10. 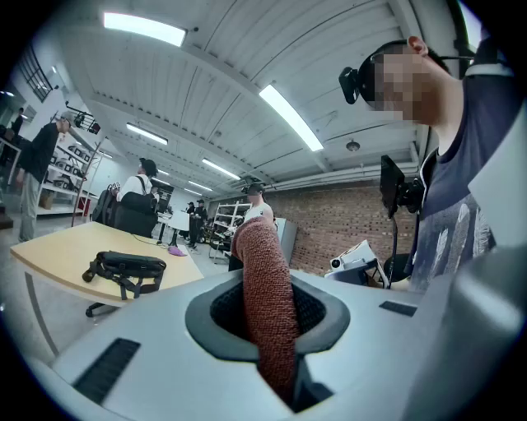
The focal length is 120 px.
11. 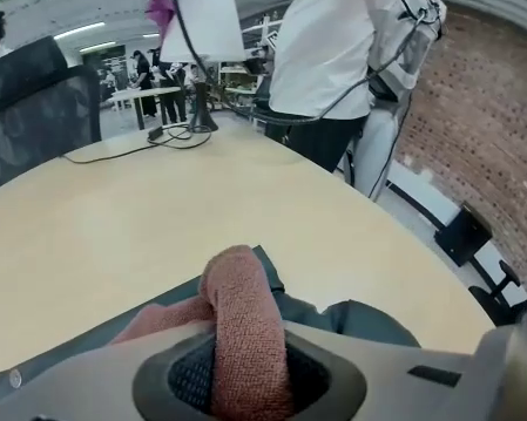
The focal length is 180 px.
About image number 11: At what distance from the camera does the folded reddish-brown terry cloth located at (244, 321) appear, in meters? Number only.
0.07
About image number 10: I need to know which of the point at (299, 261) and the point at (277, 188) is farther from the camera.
point at (277, 188)
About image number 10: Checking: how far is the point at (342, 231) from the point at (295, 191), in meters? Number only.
1.66
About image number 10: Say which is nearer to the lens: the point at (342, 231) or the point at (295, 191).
point at (342, 231)
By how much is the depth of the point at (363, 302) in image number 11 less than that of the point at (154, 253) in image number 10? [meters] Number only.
0.57
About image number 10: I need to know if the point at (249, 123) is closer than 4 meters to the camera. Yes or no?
Yes.
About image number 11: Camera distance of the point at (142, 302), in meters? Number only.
0.12
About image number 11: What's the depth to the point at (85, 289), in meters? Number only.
0.11
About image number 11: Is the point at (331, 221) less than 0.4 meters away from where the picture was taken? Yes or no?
Yes.
